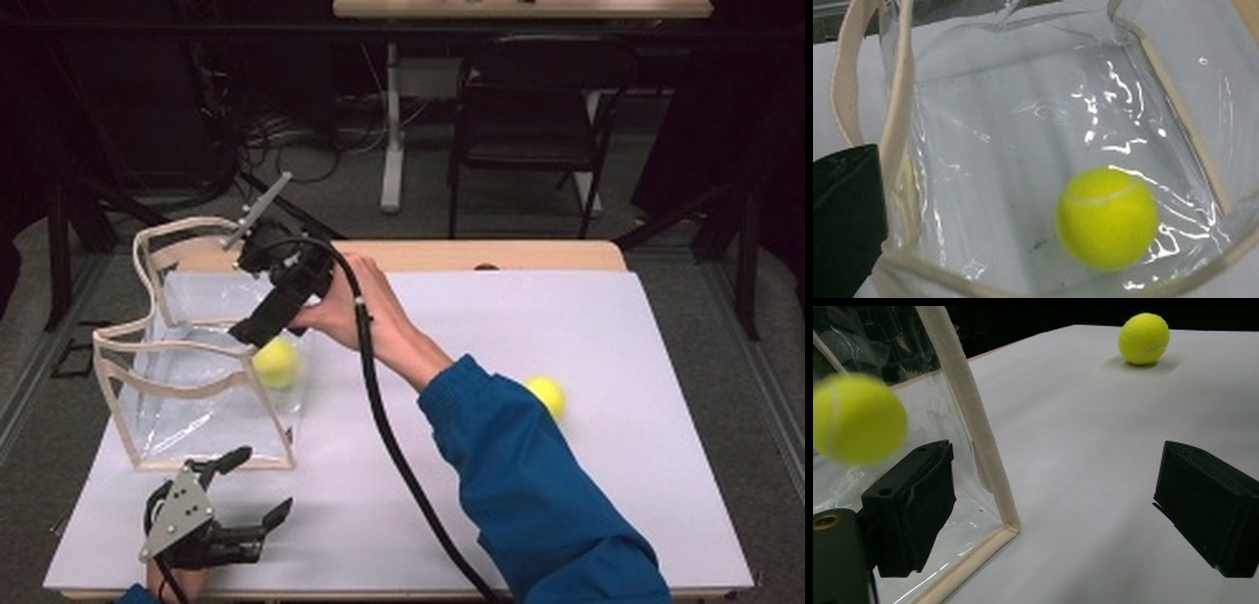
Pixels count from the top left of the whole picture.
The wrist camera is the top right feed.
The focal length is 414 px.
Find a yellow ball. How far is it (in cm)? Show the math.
Location: (1107, 219)
Edge pixels: (1079, 259), (1134, 177)
Span in pixels = √((1134 − 1079)² + (259 − 177)²) = 99 px
Physical span ≈ 6.5 cm
Distance = focal length × physical span / span in pixels = 414 × 6.5 / 99 = 27.2 cm
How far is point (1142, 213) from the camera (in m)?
0.266
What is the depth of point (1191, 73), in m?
0.395
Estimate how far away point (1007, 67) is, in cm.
38.5
